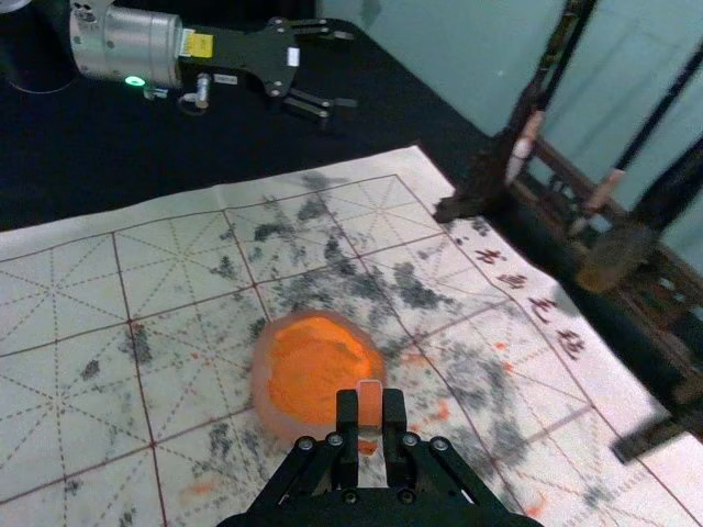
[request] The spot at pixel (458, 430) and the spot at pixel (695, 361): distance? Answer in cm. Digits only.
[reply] 16.3
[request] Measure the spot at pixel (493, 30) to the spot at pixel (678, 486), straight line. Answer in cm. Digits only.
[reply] 49.8
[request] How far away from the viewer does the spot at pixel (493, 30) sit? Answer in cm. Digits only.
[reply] 52.4
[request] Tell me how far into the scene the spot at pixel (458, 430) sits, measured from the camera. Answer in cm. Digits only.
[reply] 29.3
